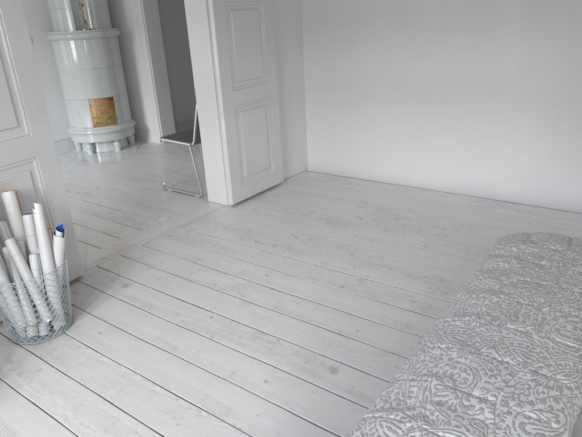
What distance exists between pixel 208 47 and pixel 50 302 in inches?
81.1

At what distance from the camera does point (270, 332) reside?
239 cm

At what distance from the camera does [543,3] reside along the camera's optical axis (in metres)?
3.27

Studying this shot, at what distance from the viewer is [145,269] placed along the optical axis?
3060 mm

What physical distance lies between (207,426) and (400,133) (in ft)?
9.80

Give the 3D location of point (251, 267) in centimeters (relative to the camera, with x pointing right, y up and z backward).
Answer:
(-24, -30, -301)

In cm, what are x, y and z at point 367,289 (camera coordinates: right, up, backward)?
(41, -39, -270)

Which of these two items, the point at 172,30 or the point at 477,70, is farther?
the point at 172,30

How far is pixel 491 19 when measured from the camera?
3481mm

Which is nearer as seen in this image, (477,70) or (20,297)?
(20,297)

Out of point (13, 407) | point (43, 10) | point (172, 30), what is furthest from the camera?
point (172, 30)

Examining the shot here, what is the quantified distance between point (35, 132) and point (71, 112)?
340 cm

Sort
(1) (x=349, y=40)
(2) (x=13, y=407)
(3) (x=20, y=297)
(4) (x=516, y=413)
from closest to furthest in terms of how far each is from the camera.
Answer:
(4) (x=516, y=413) → (2) (x=13, y=407) → (3) (x=20, y=297) → (1) (x=349, y=40)

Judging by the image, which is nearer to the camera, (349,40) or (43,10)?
(349,40)

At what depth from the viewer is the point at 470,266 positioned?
9.45 feet

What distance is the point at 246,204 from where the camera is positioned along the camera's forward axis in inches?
158

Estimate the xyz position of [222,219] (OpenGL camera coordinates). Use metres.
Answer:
(-0.51, -0.02, -3.74)

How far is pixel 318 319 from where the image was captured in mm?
2462

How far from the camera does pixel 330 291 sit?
2.70m

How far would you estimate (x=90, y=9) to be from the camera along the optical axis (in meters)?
5.44

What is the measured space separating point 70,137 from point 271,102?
10.3 feet

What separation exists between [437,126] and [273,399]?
107 inches

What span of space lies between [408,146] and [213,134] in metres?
1.59
